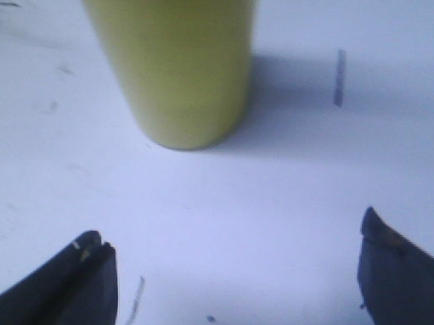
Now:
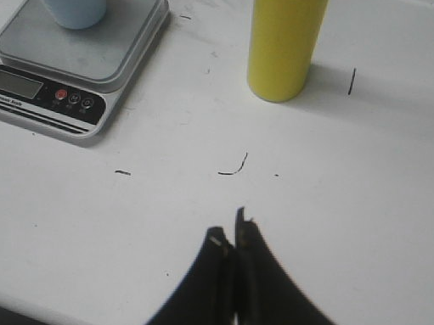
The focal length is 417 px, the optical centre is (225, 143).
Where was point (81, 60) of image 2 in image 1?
out of view
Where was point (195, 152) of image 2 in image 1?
hidden
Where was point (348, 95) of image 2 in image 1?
[336, 106]
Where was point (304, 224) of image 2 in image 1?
out of view
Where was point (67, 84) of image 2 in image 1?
out of view
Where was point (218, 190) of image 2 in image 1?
out of view
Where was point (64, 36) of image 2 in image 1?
out of view
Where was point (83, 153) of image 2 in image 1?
out of view
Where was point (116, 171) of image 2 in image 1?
out of view
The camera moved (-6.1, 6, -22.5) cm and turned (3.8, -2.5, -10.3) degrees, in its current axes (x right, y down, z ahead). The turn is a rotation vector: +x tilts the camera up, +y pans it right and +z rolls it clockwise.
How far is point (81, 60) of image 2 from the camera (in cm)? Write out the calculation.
In image 1: out of view, so can't triangulate
Depth ~ 42.1 cm
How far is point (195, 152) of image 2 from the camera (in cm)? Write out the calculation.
In image 1: hidden, so can't triangulate
Depth ~ 41.4 cm
